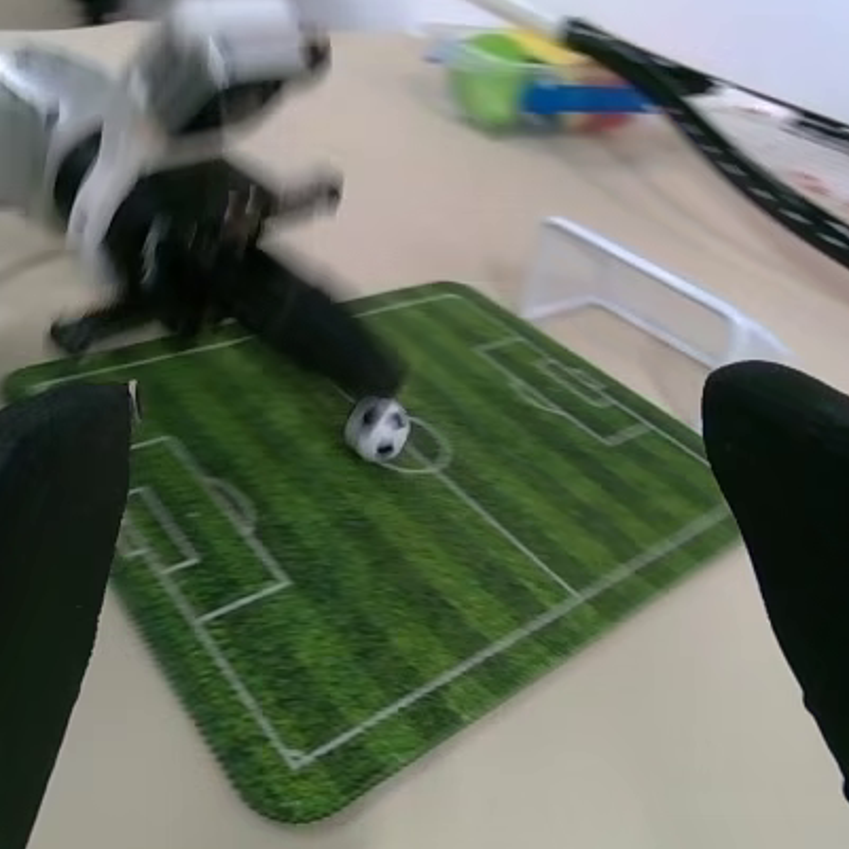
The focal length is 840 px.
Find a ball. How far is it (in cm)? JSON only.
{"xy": [375, 428], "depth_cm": 28.4}
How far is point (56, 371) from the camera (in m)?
0.306
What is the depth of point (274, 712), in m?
0.202
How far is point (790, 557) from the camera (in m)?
0.082
